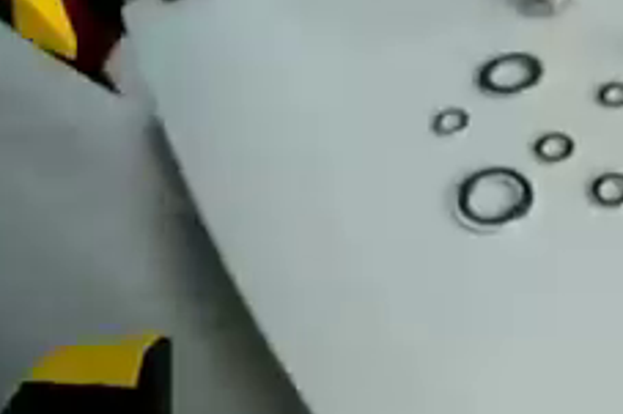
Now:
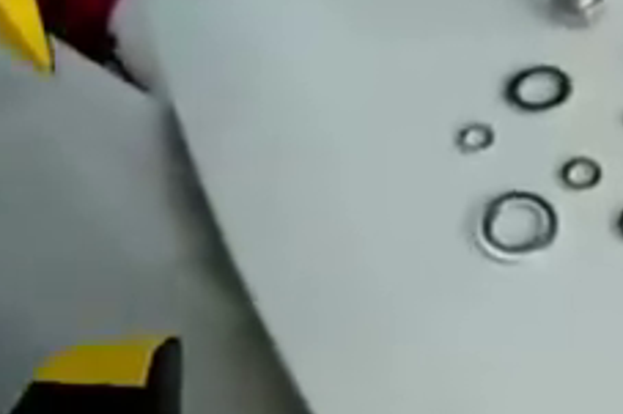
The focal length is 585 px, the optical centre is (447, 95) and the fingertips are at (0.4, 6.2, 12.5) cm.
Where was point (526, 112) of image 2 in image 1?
[499, 95]
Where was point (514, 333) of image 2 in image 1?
[494, 299]
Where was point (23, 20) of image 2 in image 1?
[46, 7]
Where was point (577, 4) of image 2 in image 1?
out of view
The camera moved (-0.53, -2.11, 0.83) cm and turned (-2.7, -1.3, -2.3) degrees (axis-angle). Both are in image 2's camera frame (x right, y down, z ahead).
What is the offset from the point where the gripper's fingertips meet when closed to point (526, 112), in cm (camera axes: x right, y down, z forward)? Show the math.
Same point in image 1: (499, 95)
Lens distortion: small
With the camera's turn undone = (499, 95) rotated by (2.7, 1.3, 2.3) degrees = (513, 70)
Parallax in y = 70 − 112 = -42 px
Pixels from centre = 70 − 95 = -25 px
Depth = (focal length × move down − pixels from centre × move ahead) / parallax = (585 × (-2.11) − (-25) × 0.83) / (-42) = (-1234.35 − (-20.75)) / (-42) = -1213.6 / (-42) = 28.9 cm
Right of the camera = (x − centre x) × depth / focal length = (526 − 447) × 28.9 / 585 = 3.9 cm
Down from the camera = (y − centre y) × depth / focal length = (112 − 95) × 28.9 / 585 = 0.8 cm
Offset = (right, down, depth) − fingertips = (3.9, 0.8, 28.9) − (0.4, 6.2, 12.5) = (3.5, -5.4, 16.4) cm
Between the fingers? no
